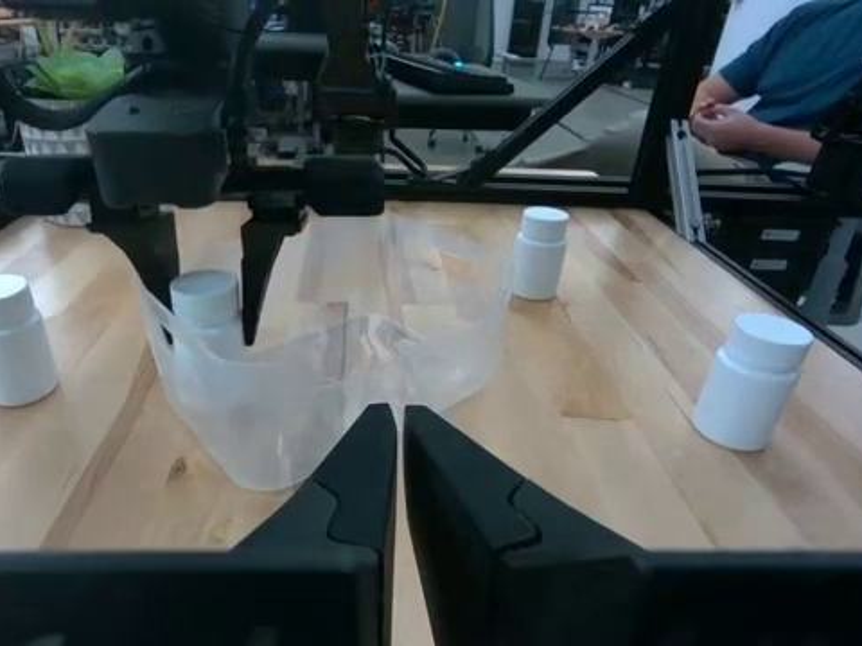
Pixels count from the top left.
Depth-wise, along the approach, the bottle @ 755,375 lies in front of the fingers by 0.188 m.
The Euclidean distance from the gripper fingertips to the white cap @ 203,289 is 0.223 m.
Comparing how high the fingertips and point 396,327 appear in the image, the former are lower.
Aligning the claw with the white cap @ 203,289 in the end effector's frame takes 0.087 m to the left and 0.031 m down.
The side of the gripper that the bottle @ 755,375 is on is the right.
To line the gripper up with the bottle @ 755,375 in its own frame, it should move 0.210 m to the right and 0.074 m down.
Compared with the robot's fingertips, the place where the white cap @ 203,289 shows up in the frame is higher.
